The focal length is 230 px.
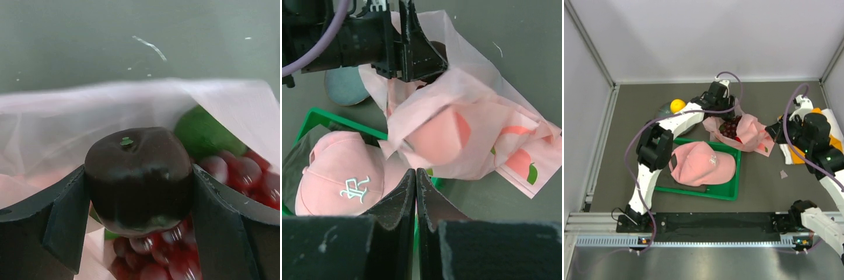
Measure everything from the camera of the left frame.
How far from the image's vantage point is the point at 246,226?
0.214 ft

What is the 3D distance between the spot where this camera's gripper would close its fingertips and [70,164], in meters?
0.094

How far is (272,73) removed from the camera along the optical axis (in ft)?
0.912

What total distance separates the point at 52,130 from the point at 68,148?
0.022 metres

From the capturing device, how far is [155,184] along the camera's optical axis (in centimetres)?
11.0

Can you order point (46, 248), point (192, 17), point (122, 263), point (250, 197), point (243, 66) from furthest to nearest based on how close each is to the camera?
point (243, 66), point (192, 17), point (122, 263), point (250, 197), point (46, 248)

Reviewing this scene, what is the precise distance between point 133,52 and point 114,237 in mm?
174

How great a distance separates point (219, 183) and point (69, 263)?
0.255 ft

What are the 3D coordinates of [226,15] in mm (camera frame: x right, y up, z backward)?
(95, 138, -251)

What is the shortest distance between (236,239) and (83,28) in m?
0.209

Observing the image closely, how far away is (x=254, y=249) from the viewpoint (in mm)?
61

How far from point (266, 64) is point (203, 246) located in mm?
248

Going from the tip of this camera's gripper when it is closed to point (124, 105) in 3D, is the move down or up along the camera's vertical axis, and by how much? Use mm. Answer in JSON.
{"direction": "up", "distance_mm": 53}

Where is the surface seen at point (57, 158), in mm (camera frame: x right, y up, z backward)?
(-77, -17, -212)

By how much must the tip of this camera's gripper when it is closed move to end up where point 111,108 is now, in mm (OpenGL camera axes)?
(-28, 51, -74)

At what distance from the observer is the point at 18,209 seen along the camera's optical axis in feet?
0.254

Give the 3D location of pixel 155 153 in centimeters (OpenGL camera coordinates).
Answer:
(0.7, -0.7, -11.6)

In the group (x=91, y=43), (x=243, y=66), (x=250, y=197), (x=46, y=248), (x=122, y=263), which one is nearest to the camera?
(x=46, y=248)

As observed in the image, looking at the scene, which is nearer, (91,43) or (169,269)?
(169,269)

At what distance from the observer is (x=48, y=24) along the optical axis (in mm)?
200

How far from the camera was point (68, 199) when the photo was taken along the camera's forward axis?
0.098 m

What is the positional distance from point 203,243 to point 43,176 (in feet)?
0.513

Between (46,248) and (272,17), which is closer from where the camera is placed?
(46,248)

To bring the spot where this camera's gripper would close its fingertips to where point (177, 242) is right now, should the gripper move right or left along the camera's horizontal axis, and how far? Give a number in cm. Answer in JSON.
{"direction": "right", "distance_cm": 2.5}

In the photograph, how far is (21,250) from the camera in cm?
6.2

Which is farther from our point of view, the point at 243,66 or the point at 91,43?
the point at 243,66

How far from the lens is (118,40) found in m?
0.219
